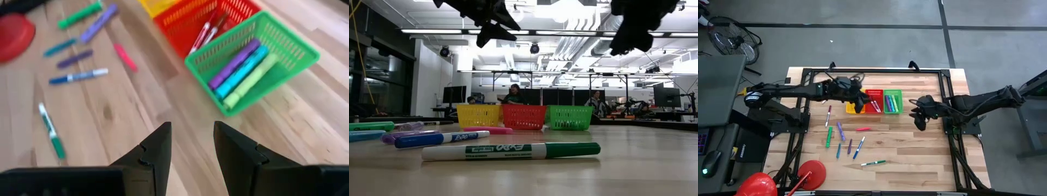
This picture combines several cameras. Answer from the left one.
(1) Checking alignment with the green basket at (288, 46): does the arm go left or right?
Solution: right
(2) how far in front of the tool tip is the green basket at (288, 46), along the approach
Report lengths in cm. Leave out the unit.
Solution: 17.7
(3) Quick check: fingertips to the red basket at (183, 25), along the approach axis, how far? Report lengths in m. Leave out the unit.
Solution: 0.288
